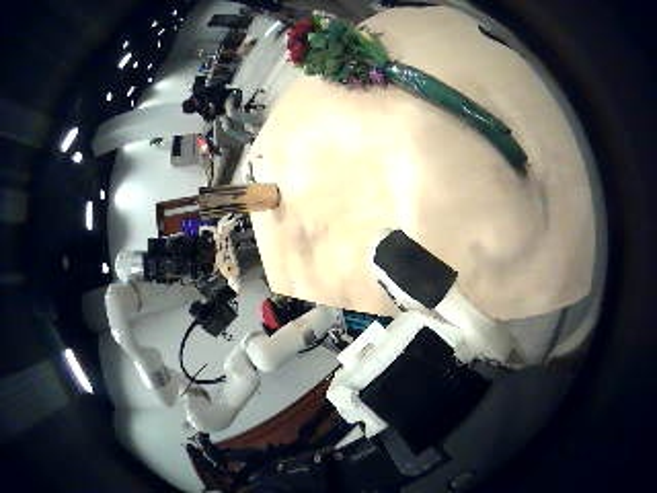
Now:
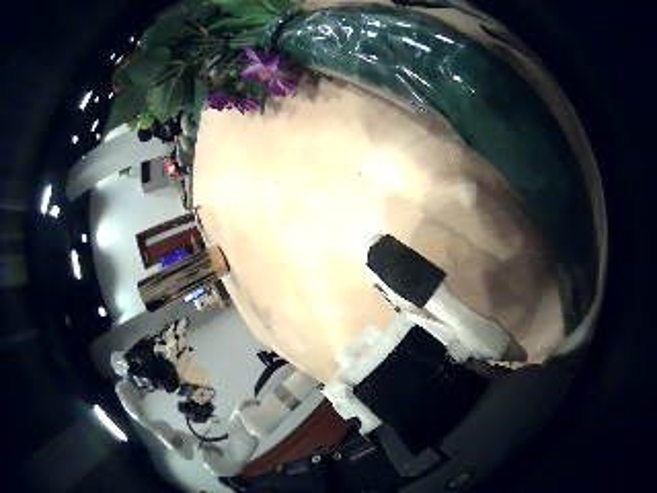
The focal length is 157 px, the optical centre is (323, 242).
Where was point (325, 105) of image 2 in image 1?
[390, 92]
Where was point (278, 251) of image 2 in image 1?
[353, 151]
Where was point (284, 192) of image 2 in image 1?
[366, 120]
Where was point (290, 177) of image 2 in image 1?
[371, 114]
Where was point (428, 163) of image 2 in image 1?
[421, 107]
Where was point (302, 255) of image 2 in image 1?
[371, 147]
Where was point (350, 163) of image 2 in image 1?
[397, 108]
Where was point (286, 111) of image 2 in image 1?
[372, 92]
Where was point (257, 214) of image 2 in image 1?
[343, 135]
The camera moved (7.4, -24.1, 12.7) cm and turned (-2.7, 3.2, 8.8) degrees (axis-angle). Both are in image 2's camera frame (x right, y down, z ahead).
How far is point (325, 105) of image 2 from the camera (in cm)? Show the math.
In image 1: (390, 92)
Lens distortion: too large to triangulate
Depth: about 8.8 cm
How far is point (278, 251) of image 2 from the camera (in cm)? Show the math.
In image 1: (353, 151)
Lens distortion: too large to triangulate
Depth: about 19.2 cm
